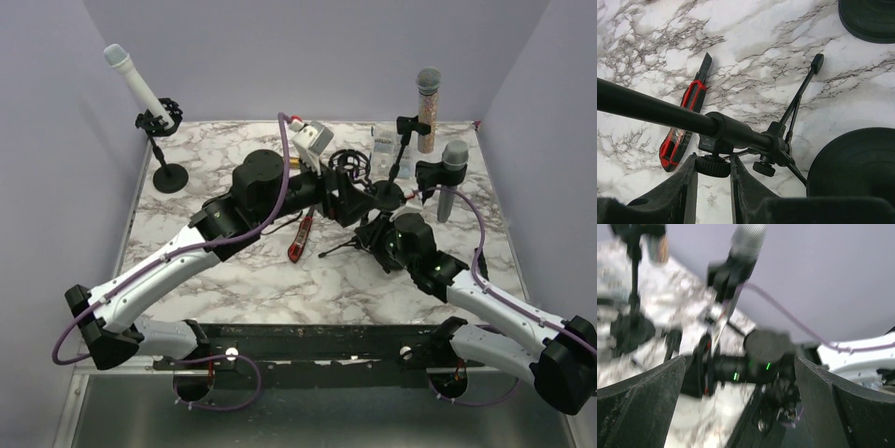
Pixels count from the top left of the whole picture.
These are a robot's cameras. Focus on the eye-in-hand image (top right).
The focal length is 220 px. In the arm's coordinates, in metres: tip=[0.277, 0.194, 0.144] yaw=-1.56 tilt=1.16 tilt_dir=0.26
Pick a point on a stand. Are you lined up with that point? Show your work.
Stand: at (734, 134)
Spot straight below the gripper: (757, 167)
Gap right in the image: about 0.023 m, after correcting for the viewing angle (in raw pixels, the point is left of the landing spot)
Gap up in the image: about 0.013 m
Image right, in the arm's axes = (cos(yaw), sin(yaw)) = (cos(-1.56), sin(-1.56)) = (0.011, -1.000)
Image up, in the arm's axes = (-sin(yaw), cos(yaw)) = (1.000, 0.011)
Move = gap right * image right + gap up * image up = 0.023 * (0.011, -1.000) + 0.013 * (1.000, 0.011) = (0.013, -0.023) m
Target = tip + move = (0.277, 0.194) + (0.013, -0.023) = (0.290, 0.171) m
Distance to move = sqrt(0.013^2 + (-0.023)^2) = 0.026 m
Lined up (within 0.02 m)? 0.026 >= 0.02, so no
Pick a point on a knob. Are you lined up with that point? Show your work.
Knob: at (713, 166)
Spot straight below the gripper: (757, 167)
Gap right in the image: about 0.011 m, after correcting for the viewing angle (in raw pixels, the point is left of the landing spot)
Gap up in the image: about -0.005 m
Image right, in the arm's axes = (cos(yaw), sin(yaw)) = (cos(-1.56), sin(-1.56)) = (0.011, -1.000)
Image up, in the arm's axes = (-sin(yaw), cos(yaw)) = (1.000, 0.011)
Move = gap right * image right + gap up * image up = 0.011 * (0.011, -1.000) + (-0.005) * (1.000, 0.011) = (-0.005, -0.011) m
Target = tip + move = (0.277, 0.194) + (-0.005, -0.011) = (0.272, 0.183) m
Distance to move = sqrt((-0.005)^2 + (-0.011)^2) = 0.012 m
Lined up (within 0.02 m)? 0.012 < 0.02, so yes
